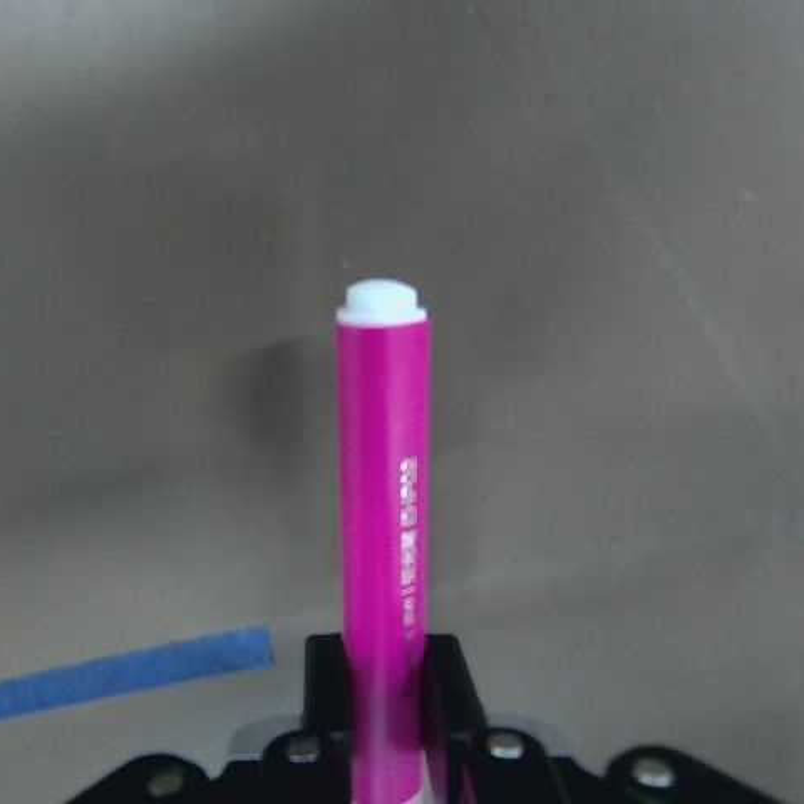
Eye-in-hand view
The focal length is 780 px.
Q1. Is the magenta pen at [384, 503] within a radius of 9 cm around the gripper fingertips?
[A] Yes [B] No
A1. A

